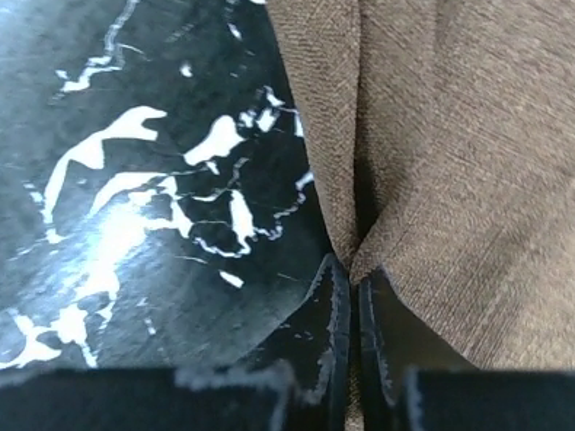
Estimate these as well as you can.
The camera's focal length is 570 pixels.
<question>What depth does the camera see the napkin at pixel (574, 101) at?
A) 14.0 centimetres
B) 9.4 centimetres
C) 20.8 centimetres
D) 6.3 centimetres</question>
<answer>A)</answer>
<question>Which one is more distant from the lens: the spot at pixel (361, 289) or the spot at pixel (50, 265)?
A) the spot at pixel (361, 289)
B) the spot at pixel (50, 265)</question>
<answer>B)</answer>
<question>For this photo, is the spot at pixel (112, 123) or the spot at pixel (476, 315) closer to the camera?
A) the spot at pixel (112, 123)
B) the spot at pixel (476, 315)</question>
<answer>A)</answer>
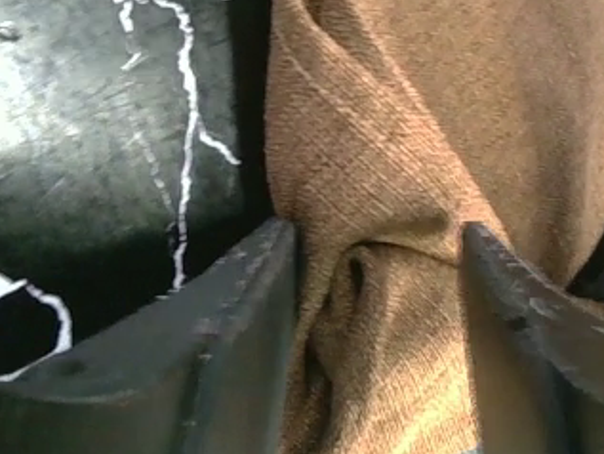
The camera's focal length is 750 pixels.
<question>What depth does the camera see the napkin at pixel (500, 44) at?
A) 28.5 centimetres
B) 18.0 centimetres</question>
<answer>B)</answer>
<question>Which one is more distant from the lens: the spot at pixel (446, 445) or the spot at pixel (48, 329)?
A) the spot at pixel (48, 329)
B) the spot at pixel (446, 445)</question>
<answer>B)</answer>
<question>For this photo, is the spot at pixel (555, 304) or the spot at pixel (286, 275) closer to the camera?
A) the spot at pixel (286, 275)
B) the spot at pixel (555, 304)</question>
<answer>B)</answer>
